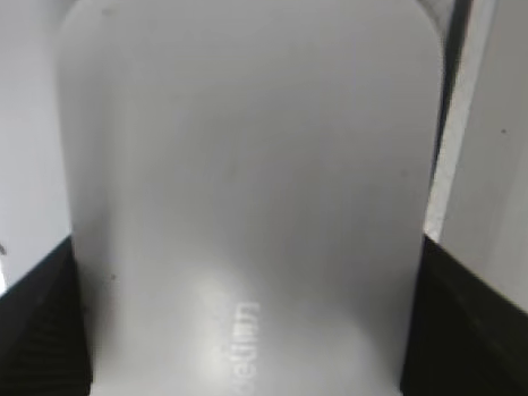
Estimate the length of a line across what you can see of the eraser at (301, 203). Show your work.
Physical span ≈ 6.1 cm
Endpoints: (70, 203), (426, 203)
Apparent span = 426 - 70 = 356 px
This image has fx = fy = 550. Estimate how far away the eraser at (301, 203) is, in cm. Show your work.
Depth = focal length · physical span / apparent span = 550 · 6.1 / 356 = 9.4 cm
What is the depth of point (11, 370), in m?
0.07
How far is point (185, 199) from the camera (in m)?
0.09
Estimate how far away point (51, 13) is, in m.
0.12
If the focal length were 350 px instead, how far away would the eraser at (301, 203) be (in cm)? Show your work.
Depth = focal length · physical span / apparent span = 350 · 6.1 / 356 = 6.0 cm
